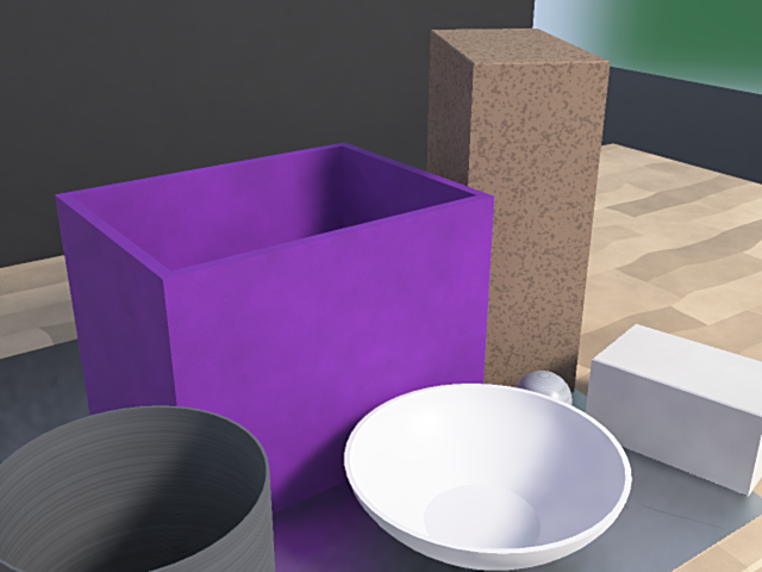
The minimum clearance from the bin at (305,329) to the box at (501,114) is 0.5 cm.
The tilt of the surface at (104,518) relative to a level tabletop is 90 degrees.
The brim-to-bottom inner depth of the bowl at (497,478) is 3.8 cm.
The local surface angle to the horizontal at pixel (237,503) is 90 degrees.
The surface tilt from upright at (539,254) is 0 degrees.
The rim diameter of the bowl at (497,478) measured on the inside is 12.6 cm.
